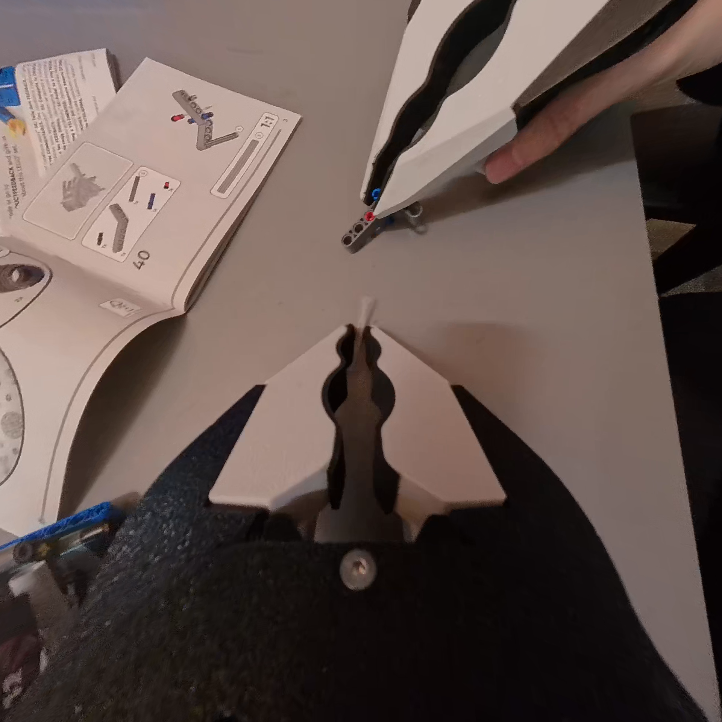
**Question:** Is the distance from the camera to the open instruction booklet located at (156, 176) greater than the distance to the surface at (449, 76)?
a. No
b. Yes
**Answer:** b

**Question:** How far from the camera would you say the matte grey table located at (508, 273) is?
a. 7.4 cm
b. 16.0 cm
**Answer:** b

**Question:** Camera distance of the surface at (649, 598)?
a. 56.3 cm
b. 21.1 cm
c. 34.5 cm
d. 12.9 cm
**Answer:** d

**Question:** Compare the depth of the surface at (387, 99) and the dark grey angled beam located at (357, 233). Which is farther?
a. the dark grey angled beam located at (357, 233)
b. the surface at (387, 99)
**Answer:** a

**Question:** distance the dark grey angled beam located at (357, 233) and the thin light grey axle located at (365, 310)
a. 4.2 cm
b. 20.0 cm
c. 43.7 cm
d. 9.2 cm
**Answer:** a

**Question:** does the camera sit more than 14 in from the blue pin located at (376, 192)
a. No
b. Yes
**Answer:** a

